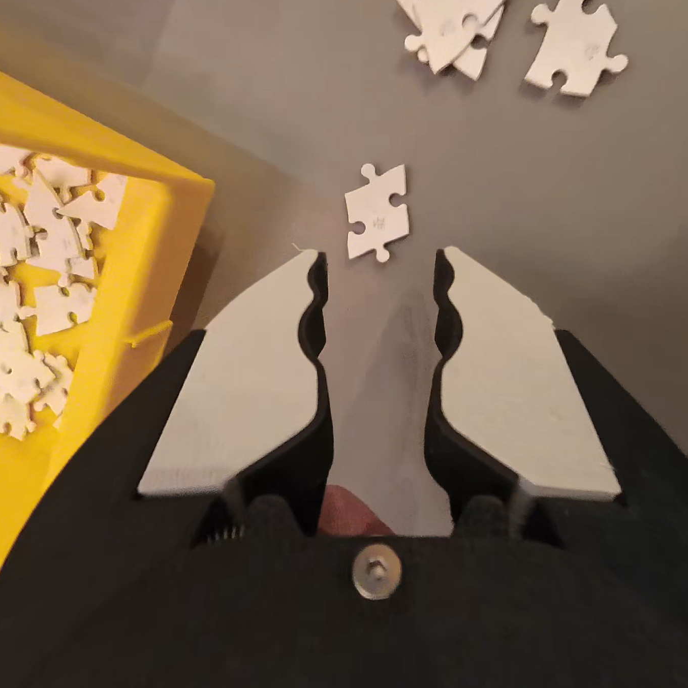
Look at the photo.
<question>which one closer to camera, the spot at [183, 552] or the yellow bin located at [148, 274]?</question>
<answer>the spot at [183, 552]</answer>
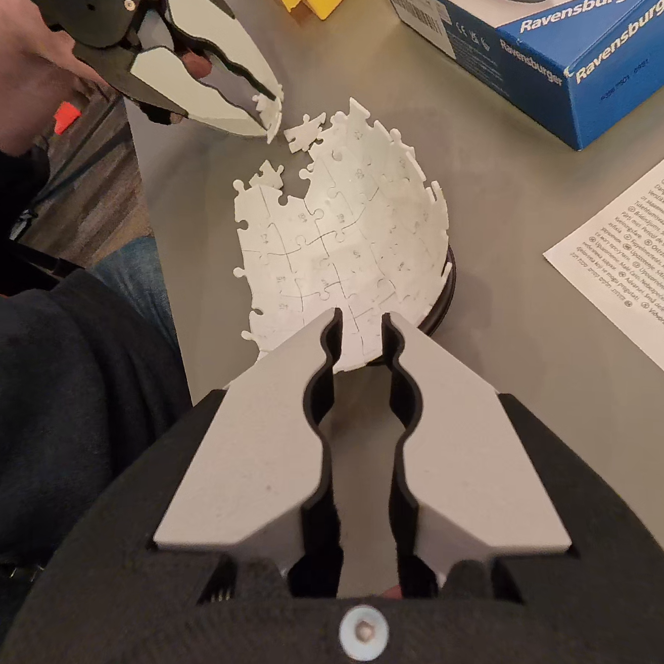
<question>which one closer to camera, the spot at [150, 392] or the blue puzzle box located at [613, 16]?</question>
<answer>the blue puzzle box located at [613, 16]</answer>
